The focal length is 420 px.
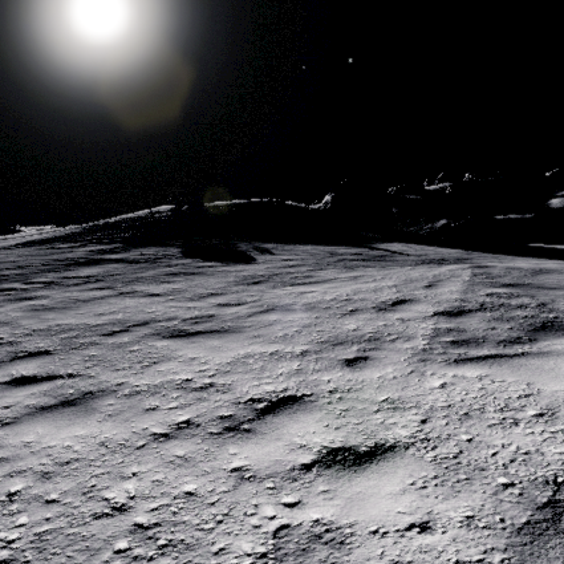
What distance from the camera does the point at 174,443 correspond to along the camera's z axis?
3.36 m

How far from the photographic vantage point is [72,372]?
5.30 meters

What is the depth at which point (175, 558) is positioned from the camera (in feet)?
7.25

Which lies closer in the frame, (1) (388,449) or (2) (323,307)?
(1) (388,449)

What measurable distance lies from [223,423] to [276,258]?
10991 millimetres

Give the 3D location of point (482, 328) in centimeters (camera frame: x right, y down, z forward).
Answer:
(259, 59, 586)

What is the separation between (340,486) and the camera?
2694 millimetres

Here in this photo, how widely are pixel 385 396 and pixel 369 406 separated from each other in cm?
26

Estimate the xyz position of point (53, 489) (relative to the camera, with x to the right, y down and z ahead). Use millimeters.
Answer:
(-1548, 1391, 2854)

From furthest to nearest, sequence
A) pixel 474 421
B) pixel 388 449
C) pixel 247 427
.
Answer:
pixel 247 427, pixel 474 421, pixel 388 449

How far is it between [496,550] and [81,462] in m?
2.69

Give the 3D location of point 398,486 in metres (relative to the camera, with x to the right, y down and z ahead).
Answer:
(0.67, 1.18, 2.63)

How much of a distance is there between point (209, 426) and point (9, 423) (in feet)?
6.55

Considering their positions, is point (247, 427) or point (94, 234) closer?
point (247, 427)

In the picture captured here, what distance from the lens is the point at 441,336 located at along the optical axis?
559 centimetres

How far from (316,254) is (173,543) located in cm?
1318

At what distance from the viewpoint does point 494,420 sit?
3.29 meters

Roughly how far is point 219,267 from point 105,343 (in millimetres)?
6714

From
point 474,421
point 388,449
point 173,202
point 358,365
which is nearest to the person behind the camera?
point 388,449

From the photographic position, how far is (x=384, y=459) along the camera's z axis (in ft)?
9.62

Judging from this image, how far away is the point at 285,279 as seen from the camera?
10958mm

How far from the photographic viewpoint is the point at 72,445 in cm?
344
